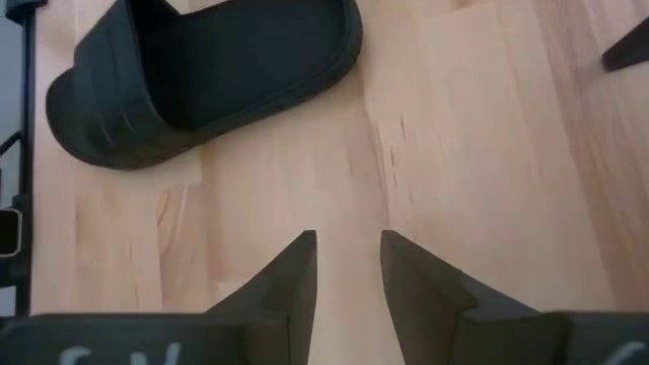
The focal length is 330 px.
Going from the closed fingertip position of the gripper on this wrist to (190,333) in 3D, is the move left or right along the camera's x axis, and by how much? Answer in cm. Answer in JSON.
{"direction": "left", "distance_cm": 2.4}

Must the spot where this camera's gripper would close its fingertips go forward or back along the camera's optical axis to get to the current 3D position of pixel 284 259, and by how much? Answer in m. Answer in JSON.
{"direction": "back", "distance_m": 0.027}

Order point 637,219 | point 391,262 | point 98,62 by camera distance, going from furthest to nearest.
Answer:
1. point 98,62
2. point 637,219
3. point 391,262

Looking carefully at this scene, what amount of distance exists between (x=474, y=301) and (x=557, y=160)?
0.579ft

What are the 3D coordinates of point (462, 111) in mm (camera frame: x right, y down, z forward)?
(92, -48, 212)

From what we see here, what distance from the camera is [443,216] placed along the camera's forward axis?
20.7cm

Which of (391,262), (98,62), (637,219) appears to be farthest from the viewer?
(98,62)

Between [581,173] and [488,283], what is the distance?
83mm

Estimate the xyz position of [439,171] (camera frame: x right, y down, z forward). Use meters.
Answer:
(0.077, -0.008, 0.212)

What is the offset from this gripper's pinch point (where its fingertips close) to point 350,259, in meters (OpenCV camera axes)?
(0.009, 0.032, 0.111)

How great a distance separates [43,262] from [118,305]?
0.10 meters

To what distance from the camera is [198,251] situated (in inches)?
10.08

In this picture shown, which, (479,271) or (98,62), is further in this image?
(98,62)

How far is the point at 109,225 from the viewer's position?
0.29 m

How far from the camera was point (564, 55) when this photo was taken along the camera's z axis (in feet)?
0.65

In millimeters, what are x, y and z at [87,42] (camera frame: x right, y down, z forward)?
(-173, -106, 241)

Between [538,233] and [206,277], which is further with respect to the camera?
[206,277]

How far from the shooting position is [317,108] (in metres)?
0.24

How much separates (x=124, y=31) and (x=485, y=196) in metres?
0.26

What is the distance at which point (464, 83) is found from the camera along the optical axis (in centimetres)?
21.4

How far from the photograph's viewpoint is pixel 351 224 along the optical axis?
0.734 ft

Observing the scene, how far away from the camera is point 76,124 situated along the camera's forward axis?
0.883 feet

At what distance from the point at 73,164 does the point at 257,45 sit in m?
0.22

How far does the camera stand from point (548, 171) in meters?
0.19

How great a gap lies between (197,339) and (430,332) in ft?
0.17

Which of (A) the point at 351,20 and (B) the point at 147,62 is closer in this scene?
(A) the point at 351,20

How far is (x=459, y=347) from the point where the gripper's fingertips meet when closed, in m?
0.05
